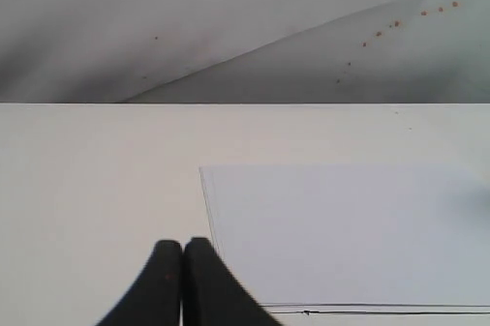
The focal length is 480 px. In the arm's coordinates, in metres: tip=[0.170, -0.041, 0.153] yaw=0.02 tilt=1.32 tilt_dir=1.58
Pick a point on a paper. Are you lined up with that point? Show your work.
Paper: pixel (308, 235)
Spot straight below the gripper: below the picture
Offset right in the picture ≈ 0.132 m
Offset up in the picture ≈ 0.251 m
Picture right, in the arm's axes = (cos(yaw), sin(yaw)) = (cos(0.02), sin(0.02)) = (1.000, 0.020)
Picture up, in the arm's axes = (-sin(yaw), cos(yaw)) = (-0.020, 1.000)
Move = offset right × picture right + offset up × picture up = 0.132 × (1.000, 0.020) + 0.251 × (-0.020, 1.000) = (0.127, 0.254) m
New position = tip + move = (0.170, -0.041) + (0.127, 0.254) = (0.297, 0.213) m
Length of the move = √(0.127² + 0.254²) = 0.284 m
Lined up (within 0.02 m)? 0.284 ≥ 0.02, so no
